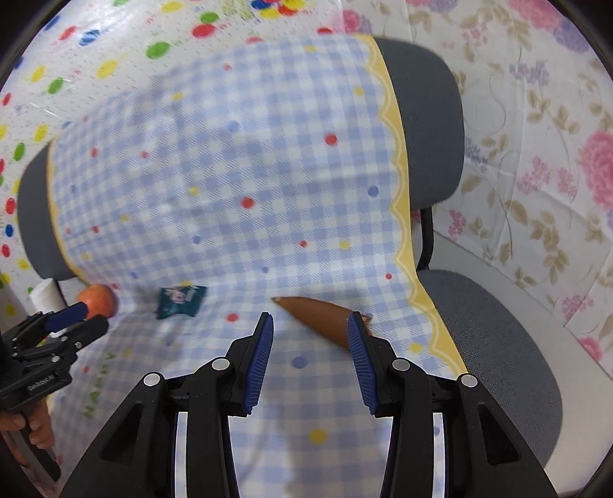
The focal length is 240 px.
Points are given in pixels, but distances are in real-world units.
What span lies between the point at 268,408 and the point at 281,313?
0.121m

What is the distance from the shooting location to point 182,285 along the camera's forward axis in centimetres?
31.9

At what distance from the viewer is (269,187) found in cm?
27.6

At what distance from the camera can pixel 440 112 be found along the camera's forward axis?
9.36 inches

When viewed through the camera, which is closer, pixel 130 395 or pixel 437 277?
pixel 130 395

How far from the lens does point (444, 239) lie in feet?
1.527

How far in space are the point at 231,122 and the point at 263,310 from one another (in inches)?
9.28

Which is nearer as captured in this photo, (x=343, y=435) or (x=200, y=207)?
(x=343, y=435)

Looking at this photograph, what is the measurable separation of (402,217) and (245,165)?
217mm

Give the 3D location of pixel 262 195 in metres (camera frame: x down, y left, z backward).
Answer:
(-0.082, 0.058, -0.280)

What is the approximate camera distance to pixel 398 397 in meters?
0.063

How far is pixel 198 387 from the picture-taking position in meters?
0.062

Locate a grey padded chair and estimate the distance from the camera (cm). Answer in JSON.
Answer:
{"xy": [425, 126], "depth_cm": 24.7}

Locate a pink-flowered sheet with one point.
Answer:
[536, 153]

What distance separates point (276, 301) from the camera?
0.979 feet

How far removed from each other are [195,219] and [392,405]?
11.79 inches

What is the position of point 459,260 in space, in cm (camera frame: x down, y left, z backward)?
(-0.2, -32.7, -43.9)

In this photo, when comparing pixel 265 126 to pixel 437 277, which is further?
pixel 437 277

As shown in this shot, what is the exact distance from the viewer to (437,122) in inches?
9.57
